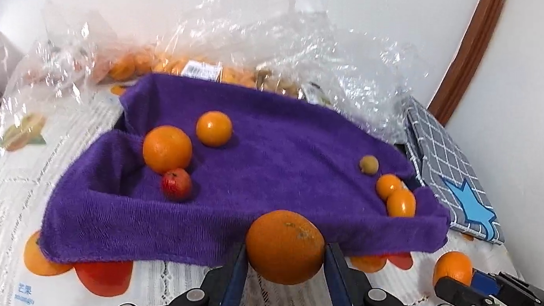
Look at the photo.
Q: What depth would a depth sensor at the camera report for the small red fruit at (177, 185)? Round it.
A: approx. 0.15 m
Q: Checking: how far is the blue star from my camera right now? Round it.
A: approx. 0.32 m
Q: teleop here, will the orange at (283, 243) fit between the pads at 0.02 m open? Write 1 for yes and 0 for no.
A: 0
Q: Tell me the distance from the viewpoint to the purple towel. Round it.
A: approx. 0.26 m
